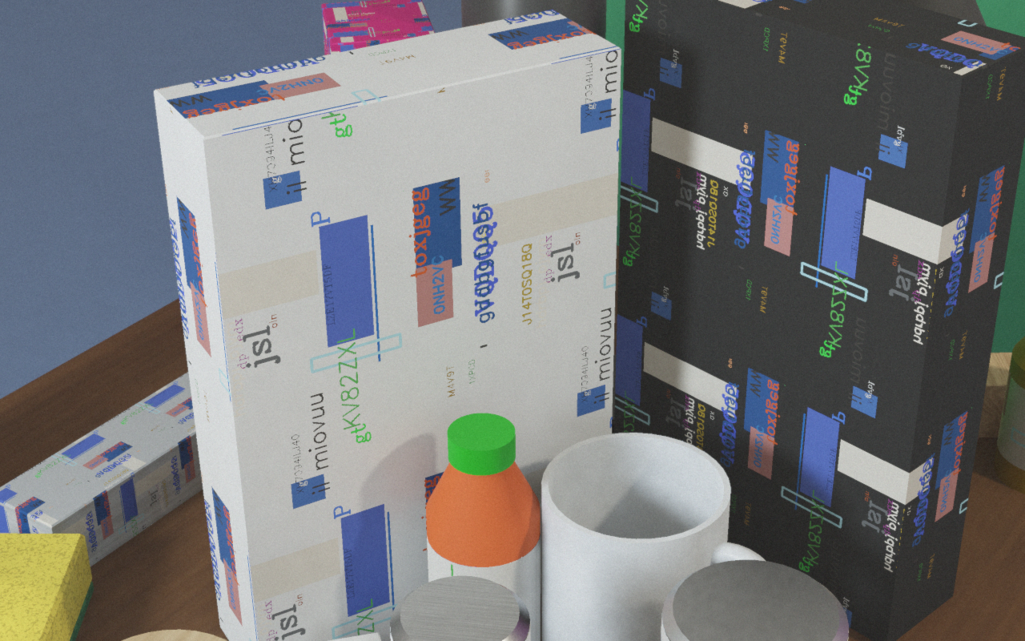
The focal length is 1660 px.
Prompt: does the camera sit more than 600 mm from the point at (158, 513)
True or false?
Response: True

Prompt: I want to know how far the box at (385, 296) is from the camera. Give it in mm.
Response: 715 mm

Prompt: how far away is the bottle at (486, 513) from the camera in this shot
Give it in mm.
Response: 728 mm

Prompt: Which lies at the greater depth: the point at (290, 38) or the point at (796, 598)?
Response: The point at (290, 38)

